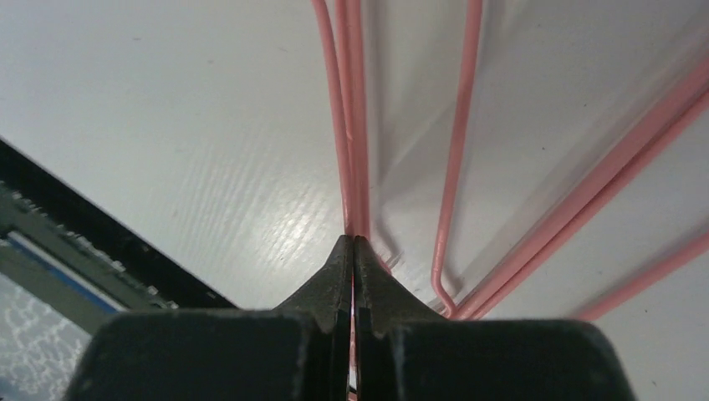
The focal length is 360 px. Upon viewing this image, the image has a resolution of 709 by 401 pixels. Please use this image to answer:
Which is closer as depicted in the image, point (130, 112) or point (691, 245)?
point (691, 245)

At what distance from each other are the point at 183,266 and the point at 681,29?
25.5 cm

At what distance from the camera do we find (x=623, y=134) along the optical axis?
0.375ft

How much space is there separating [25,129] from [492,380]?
28.1cm

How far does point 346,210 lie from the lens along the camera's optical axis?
16.2cm

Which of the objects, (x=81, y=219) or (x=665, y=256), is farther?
(x=81, y=219)

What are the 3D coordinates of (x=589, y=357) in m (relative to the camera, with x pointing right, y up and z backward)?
(0.020, -0.014, -0.031)

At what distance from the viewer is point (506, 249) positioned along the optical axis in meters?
0.15

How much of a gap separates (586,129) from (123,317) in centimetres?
13.2

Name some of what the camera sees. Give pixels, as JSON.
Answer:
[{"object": "thin pink hanger wire", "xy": [351, 167]}]

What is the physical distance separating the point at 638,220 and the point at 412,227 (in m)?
0.08

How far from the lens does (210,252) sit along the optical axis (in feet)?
0.70

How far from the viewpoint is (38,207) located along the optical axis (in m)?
0.25

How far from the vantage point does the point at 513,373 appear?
0.100 ft

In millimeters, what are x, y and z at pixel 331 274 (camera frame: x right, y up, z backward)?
(-7, -20, -100)

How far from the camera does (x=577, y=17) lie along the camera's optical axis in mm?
104

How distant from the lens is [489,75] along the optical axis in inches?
4.67

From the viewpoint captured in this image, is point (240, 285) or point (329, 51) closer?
point (329, 51)
